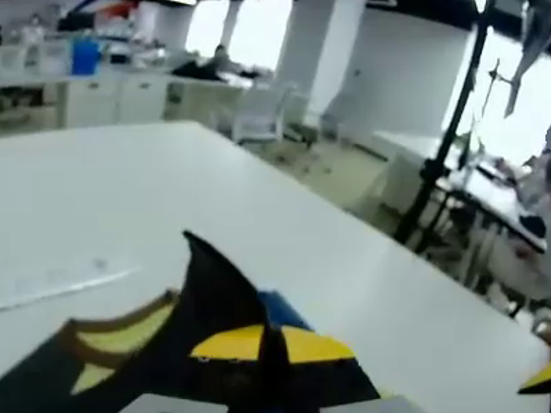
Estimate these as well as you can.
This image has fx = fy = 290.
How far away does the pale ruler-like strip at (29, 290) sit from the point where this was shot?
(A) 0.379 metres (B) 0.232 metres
B
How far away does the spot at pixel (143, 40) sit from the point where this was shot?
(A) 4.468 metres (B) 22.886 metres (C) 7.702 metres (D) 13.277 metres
A
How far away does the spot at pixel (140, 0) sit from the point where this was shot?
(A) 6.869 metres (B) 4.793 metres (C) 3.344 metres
B
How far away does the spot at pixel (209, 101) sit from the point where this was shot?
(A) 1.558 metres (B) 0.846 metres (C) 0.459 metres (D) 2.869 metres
D
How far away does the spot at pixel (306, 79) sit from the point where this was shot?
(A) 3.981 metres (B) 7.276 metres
A
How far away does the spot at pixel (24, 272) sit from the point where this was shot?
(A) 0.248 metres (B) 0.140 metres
A
